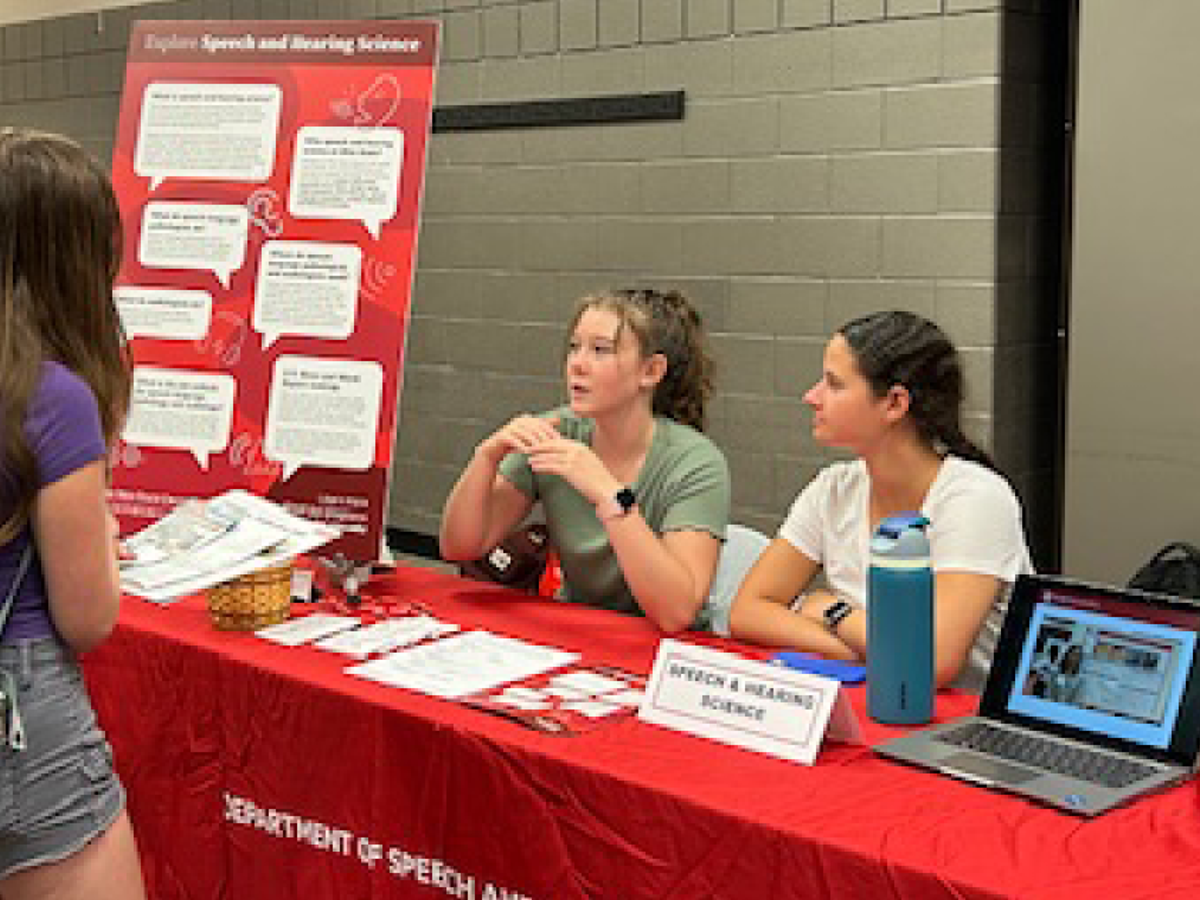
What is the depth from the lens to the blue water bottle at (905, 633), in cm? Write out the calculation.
Opposite edges: (901, 515), (900, 726)
Actual size parallel to the image plane: about 24.6 cm
Size in the image = sqrt((901 - 900)^2 + (726 - 515)^2) = 211 px
Focal length: about 1820 px
Depth = focal length * actual size / size in the image = 1820 * 24.6 / 211 = 212.2 cm
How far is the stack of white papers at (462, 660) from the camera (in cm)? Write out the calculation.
Opposite edges: (348, 670), (577, 655)
Actual size parallel to the image plane: about 31.2 cm
Size in the image = sqrt((577 - 348)^2 + (670 - 655)^2) = 229 px
Depth = focal length * actual size / size in the image = 1820 * 31.2 / 229 = 248.0 cm
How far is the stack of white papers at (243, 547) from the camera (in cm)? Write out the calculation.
Opposite edges: (123, 593), (327, 523)
Actual size parallel to the image plane: about 32.4 cm
Size in the image = sqrt((327 - 123)^2 + (593 - 523)^2) = 216 px
Depth = focal length * actual size / size in the image = 1820 * 32.4 / 216 = 273.0 cm
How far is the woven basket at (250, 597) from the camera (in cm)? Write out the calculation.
Opposite edges: (209, 615), (292, 588)
Actual size parallel to the image plane: about 13.0 cm
Size in the image = sqrt((292 - 209)^2 + (615 - 588)^2) = 87 px
Depth = focal length * actual size / size in the image = 1820 * 13.0 / 87 = 272.0 cm
